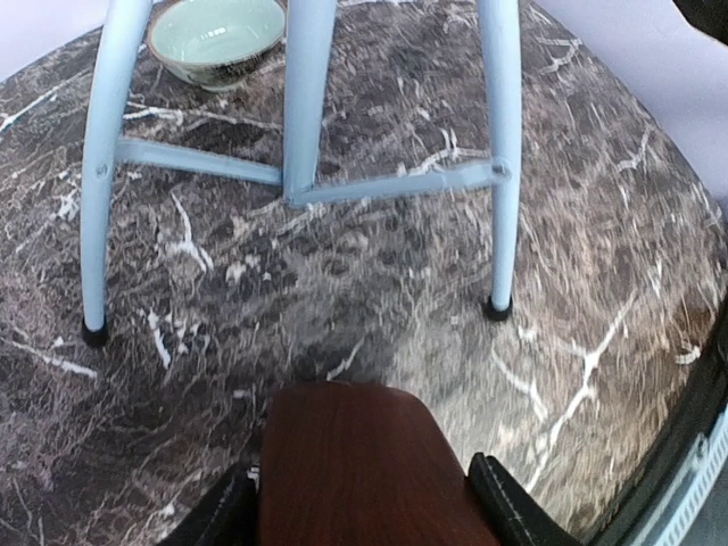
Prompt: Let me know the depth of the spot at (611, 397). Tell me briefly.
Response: 10.8 inches or so.

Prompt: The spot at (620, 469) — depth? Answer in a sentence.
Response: That's 10.0 inches.

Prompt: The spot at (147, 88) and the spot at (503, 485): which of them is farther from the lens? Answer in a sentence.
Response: The more distant is the spot at (147, 88).

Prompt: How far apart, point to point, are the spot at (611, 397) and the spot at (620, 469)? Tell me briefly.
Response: Just about 2.6 inches.

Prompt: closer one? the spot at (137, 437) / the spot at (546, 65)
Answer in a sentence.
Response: The spot at (137, 437) sits closer.

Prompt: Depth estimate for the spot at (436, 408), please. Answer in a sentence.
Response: It's roughly 9.9 inches from the lens.

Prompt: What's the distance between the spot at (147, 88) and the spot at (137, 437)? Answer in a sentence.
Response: They're about 11.9 inches apart.

